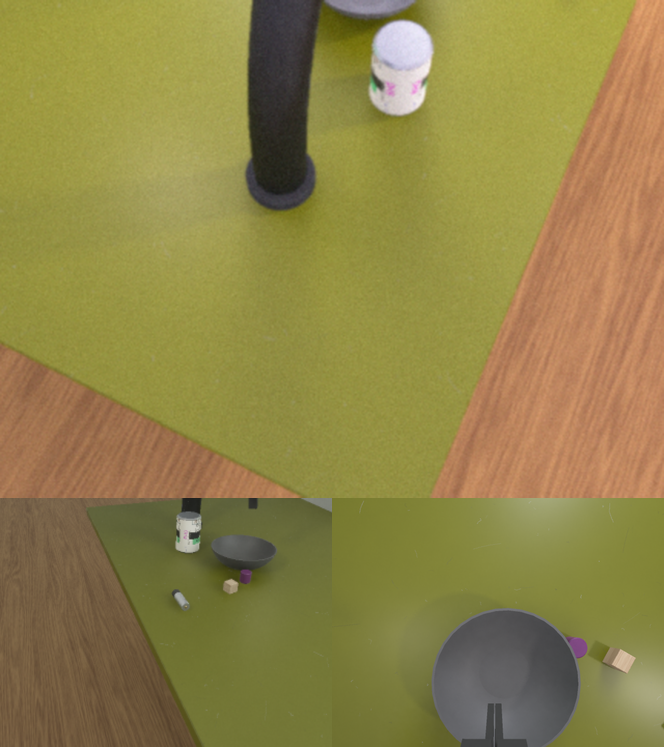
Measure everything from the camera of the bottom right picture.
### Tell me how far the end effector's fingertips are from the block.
221 mm

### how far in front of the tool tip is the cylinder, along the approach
134 mm

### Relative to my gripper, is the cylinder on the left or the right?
right

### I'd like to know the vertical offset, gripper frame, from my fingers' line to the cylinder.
up: 18 mm

